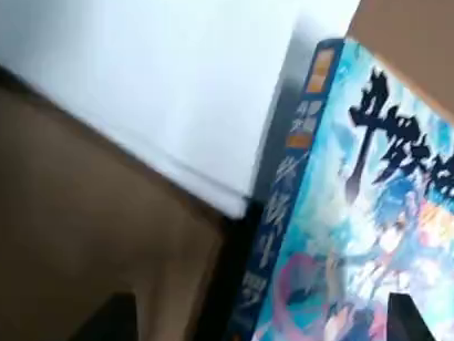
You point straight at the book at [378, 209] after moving 2 in right and 1 in up.
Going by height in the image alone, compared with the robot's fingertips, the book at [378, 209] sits higher.
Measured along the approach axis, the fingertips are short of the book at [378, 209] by 1 in.
